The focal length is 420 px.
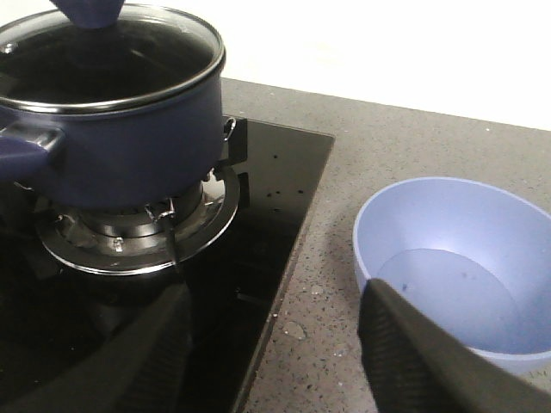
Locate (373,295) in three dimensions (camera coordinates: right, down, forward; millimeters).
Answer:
(23, 24, 104)

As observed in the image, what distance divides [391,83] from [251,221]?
0.294 m

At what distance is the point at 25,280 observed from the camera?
12.94 inches

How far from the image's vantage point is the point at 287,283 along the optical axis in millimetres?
339

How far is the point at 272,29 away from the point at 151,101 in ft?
1.098

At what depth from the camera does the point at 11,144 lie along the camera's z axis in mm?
231

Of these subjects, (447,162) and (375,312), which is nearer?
(375,312)

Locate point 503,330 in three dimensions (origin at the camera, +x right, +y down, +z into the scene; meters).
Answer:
(0.158, 0.094, 0.299)

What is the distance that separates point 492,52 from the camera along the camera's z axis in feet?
1.643

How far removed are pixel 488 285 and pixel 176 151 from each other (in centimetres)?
25.2

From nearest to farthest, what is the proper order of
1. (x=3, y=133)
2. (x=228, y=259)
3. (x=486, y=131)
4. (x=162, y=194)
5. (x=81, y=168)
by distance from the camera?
(x=3, y=133) → (x=81, y=168) → (x=162, y=194) → (x=228, y=259) → (x=486, y=131)

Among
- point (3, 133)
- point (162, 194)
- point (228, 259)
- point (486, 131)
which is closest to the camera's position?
point (3, 133)

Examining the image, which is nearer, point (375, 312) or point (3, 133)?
point (375, 312)

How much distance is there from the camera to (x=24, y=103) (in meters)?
0.241

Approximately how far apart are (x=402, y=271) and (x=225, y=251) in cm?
14.5

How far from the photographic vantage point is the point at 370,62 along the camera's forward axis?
1.763 ft

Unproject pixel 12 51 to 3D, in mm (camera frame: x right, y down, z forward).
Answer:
(-181, -99, 288)

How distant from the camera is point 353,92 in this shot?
0.568 m

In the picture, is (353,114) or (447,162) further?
(353,114)

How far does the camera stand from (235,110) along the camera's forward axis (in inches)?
21.33

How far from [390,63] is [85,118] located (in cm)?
40.3

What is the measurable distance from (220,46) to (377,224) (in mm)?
179

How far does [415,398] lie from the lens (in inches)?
3.14
